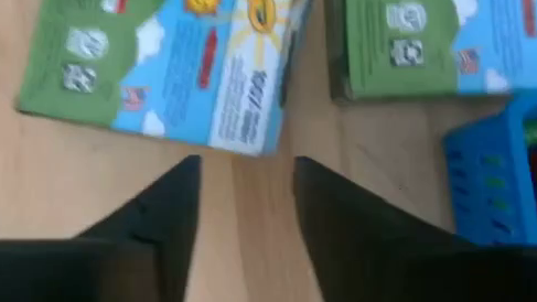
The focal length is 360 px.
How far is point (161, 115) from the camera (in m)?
0.133
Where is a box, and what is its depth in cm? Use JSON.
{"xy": [164, 56], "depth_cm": 13.5}
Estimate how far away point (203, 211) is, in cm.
15.7
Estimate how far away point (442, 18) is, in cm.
13.3
